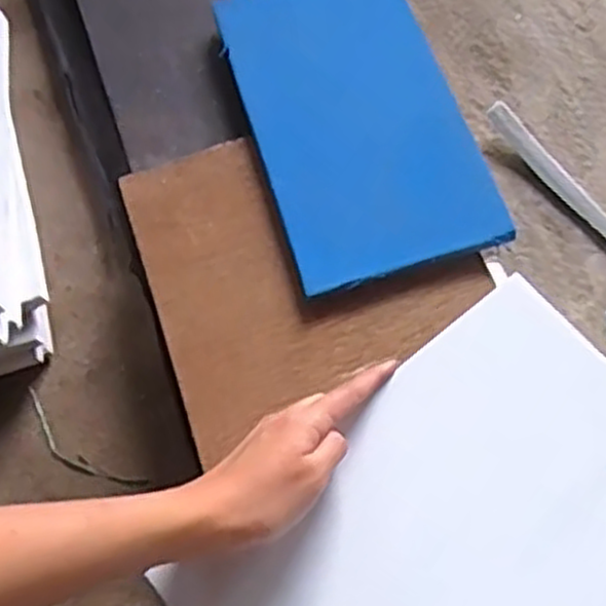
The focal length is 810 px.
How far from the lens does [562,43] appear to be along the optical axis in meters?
0.724

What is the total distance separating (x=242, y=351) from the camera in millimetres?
539

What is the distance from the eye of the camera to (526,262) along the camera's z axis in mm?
633

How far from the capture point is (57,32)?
736 mm

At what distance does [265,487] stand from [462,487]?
0.133 m

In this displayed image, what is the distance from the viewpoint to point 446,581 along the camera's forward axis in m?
0.450

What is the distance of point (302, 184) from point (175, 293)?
12.1 cm

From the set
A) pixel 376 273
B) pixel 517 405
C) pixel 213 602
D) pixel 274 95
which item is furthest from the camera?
pixel 274 95

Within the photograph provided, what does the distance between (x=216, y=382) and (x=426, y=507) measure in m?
0.158

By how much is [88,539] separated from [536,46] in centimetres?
59.5

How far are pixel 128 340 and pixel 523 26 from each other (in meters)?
0.456

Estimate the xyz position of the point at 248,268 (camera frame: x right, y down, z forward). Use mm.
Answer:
(-39, -24, 568)

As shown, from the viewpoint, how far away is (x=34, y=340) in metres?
0.583

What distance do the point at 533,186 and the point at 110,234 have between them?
1.141ft

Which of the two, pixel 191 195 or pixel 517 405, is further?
pixel 191 195

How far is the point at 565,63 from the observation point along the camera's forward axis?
714mm

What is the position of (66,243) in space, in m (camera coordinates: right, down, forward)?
(-0.190, -0.047, 0.650)

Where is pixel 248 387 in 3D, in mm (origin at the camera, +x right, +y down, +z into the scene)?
(-36, 55, 526)

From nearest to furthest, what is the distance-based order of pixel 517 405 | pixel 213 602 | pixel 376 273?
pixel 213 602 < pixel 517 405 < pixel 376 273

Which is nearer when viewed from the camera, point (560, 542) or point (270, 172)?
point (560, 542)

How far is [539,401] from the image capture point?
490 millimetres

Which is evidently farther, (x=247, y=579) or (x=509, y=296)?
(x=509, y=296)

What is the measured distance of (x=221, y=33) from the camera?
25.79 inches
